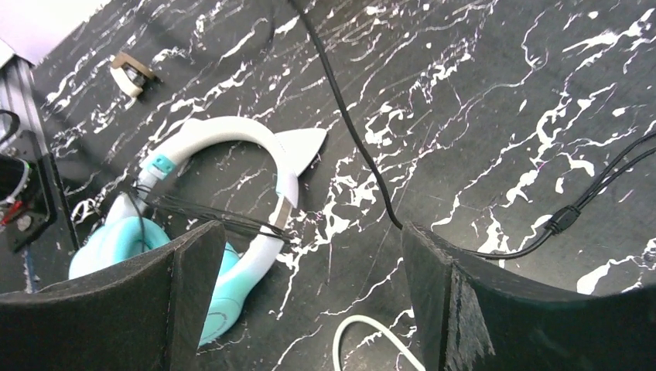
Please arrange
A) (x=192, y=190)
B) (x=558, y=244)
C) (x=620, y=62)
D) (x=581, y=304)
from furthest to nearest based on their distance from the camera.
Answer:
(x=192, y=190)
(x=620, y=62)
(x=558, y=244)
(x=581, y=304)

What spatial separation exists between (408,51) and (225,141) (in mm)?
202

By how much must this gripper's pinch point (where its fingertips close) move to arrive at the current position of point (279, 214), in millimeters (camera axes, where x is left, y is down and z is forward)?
(30, 2, 108)

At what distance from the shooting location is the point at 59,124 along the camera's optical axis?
485mm

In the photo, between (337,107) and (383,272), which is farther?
(337,107)

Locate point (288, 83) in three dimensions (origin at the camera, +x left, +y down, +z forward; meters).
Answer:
(0.042, -0.111, 0.352)

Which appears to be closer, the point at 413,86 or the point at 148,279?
the point at 148,279

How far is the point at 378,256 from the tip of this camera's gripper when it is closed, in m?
0.12

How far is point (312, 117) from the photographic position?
1.065 ft

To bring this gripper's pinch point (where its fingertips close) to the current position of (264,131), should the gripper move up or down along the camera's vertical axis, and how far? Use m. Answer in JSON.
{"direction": "up", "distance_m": 0.070}

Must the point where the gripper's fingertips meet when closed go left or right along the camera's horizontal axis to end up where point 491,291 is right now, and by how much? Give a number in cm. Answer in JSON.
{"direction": "right", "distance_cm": 4.0}

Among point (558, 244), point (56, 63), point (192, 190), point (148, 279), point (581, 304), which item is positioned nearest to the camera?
point (581, 304)

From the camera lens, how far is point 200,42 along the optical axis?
434 millimetres

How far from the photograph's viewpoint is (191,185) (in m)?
0.35

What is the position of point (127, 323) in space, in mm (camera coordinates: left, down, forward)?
(44, 29, 72)

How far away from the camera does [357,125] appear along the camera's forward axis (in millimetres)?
304

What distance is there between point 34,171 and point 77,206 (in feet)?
0.39

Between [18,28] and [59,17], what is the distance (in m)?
0.07

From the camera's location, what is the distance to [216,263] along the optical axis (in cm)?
12.7

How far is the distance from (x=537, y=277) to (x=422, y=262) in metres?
0.15

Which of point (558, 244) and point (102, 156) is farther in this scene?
point (102, 156)

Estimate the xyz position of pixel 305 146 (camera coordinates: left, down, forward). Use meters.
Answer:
(0.020, -0.038, 0.304)

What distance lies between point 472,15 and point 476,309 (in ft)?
1.03

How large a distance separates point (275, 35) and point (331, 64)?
0.310 feet

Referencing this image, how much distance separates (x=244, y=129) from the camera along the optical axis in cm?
31.7

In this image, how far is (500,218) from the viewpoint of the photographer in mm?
234

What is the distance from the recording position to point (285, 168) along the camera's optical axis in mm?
277
